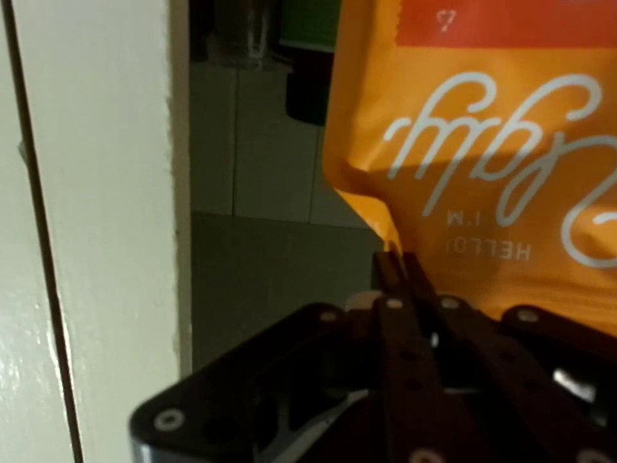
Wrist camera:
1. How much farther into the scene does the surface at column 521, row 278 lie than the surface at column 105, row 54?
around 27 millimetres
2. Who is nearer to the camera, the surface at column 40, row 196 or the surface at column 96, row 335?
the surface at column 40, row 196
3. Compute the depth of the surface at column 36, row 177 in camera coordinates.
around 155 millimetres
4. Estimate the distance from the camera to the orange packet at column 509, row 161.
around 157 millimetres
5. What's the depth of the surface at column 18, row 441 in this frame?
around 208 millimetres
